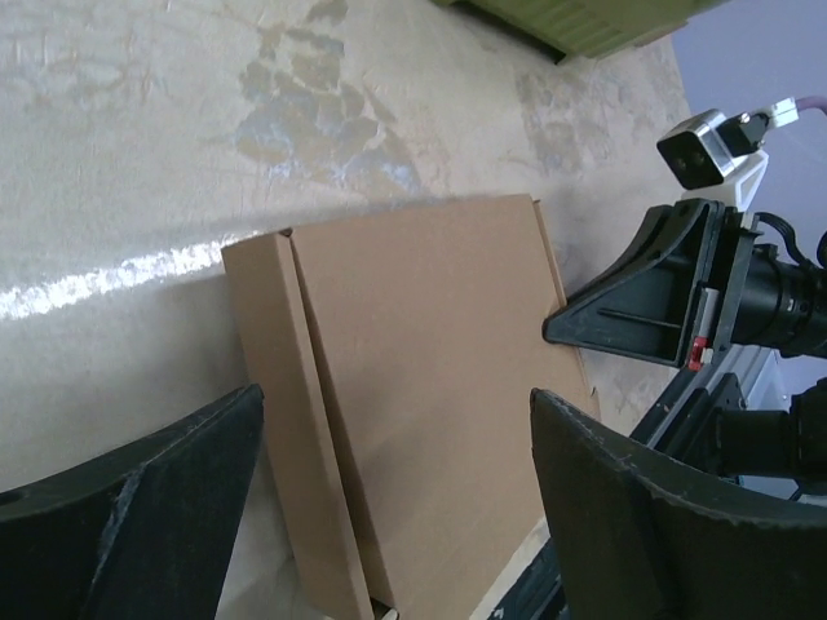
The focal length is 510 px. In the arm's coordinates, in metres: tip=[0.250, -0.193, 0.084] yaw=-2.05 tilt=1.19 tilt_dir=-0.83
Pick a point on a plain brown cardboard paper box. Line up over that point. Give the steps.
Plain brown cardboard paper box: at (397, 354)
Going straight down, the gripper lands at: (348, 400)
Error right in the picture ≈ 0.025 m
Error up in the picture ≈ 0.017 m
Picture right, in the arm's axes = (cos(yaw), sin(yaw)) = (cos(-2.05), sin(-2.05)) = (-0.461, -0.887)
Picture up, in the arm's axes = (-sin(yaw), cos(yaw)) = (0.887, -0.461)
Move = error right × picture right + error up × picture up = 0.025 × (-0.461, -0.887) + 0.017 × (0.887, -0.461) = (0.004, -0.030) m
New position = tip + move = (0.250, -0.193) + (0.004, -0.030) = (0.254, -0.223) m
Distance to move = √(0.004² + (-0.030)²) = 0.030 m
Lined up before moving (within 0.02 m)? 0.030 ≥ 0.02, so no
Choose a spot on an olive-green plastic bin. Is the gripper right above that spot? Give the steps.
Olive-green plastic bin: at (592, 29)
Going straight down, the gripper lands at: (348, 400)
Error right in the picture ≈ 0.187 m
Error up in the picture ≈ 0.255 m
Picture right, in the arm's axes = (cos(yaw), sin(yaw)) = (cos(-2.05), sin(-2.05)) = (-0.461, -0.887)
Picture up, in the arm's axes = (-sin(yaw), cos(yaw)) = (0.887, -0.461)
Move = error right × picture right + error up × picture up = 0.187 × (-0.461, -0.887) + 0.255 × (0.887, -0.461) = (0.140, -0.283) m
New position = tip + move = (0.250, -0.193) + (0.140, -0.283) = (0.390, -0.476) m
Distance to move = √(0.140² + (-0.283)²) = 0.316 m
Lined up (within 0.02 m)? 0.316 ≥ 0.02, so no
